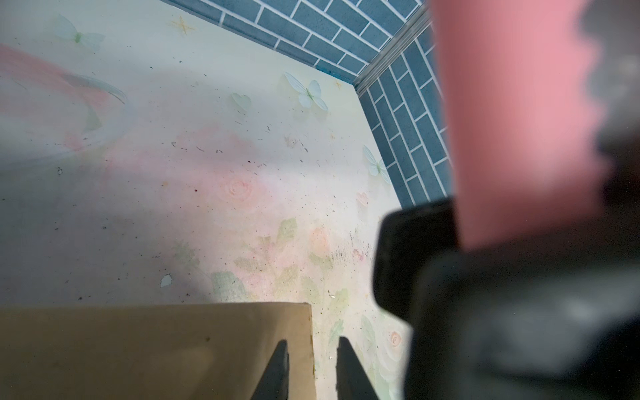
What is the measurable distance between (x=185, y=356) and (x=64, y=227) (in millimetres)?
214

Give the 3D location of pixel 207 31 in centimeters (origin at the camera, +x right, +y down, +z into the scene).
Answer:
(-17.9, -30.3, 38.8)

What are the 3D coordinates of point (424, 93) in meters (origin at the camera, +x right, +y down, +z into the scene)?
(0.298, -0.310, 0.592)

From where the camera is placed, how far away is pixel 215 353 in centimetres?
9.2

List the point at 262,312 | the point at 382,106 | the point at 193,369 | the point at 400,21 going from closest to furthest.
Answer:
1. the point at 193,369
2. the point at 262,312
3. the point at 400,21
4. the point at 382,106

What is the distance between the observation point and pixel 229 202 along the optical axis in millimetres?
307

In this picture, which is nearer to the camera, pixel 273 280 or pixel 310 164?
pixel 273 280

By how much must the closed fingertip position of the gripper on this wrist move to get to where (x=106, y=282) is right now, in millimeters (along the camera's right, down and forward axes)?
(-188, 3, 113)

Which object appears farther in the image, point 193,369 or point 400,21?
point 400,21

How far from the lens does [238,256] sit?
288 millimetres

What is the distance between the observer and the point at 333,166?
0.474 meters

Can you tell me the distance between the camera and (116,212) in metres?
0.229

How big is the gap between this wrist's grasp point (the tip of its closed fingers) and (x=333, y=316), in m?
0.269

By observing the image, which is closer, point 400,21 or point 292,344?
point 292,344

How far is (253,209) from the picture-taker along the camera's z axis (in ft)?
1.067

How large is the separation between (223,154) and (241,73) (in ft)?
0.567

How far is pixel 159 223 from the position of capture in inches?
9.75

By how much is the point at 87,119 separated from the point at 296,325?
30.3 cm

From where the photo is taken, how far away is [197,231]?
269 millimetres

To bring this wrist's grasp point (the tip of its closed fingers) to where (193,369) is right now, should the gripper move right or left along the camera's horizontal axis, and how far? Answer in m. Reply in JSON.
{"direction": "left", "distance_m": 0.044}

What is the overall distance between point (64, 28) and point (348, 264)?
0.470 meters

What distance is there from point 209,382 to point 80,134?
284 mm

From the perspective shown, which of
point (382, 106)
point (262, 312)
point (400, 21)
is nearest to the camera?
point (262, 312)

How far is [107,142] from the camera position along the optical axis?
0.244m

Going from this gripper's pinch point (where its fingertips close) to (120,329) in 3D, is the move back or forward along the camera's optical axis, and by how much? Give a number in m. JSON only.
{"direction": "back", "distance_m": 0.017}

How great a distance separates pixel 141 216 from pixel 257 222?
0.435ft

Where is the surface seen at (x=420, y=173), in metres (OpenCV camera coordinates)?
(0.303, -0.116, 0.619)
